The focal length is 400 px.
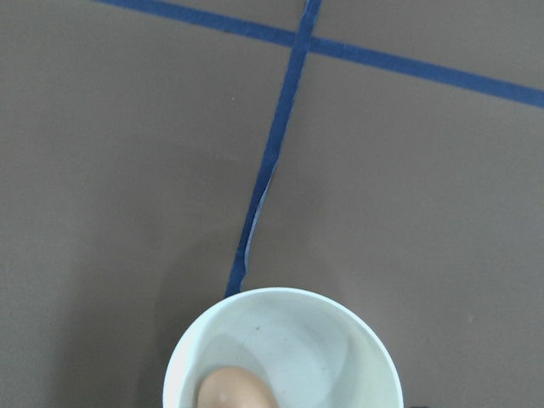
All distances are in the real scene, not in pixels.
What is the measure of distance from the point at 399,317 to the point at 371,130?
11.5 centimetres

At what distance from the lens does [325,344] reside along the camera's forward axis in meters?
0.237

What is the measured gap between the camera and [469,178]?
0.236m

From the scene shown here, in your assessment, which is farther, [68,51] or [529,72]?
[68,51]

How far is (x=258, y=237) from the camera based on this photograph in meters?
0.247

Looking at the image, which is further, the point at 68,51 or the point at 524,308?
the point at 68,51

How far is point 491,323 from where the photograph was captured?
0.235 m

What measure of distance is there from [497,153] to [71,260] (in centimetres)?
27.3

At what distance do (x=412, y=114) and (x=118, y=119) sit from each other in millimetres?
184

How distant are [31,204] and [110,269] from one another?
69mm

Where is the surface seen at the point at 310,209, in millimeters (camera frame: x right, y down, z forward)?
(24, 2, 244)

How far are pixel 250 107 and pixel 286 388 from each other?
174 mm

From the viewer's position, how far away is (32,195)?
260 millimetres

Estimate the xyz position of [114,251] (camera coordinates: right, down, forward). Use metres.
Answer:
(-0.102, 0.029, 0.254)

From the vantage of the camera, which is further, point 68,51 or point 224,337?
point 68,51

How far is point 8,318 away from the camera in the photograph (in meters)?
0.260

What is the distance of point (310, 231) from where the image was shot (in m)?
0.244

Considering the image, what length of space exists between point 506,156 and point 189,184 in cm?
19.2

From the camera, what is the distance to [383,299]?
240mm

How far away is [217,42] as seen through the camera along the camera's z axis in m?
0.249

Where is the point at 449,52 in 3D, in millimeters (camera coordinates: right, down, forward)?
(106, -93, 237)
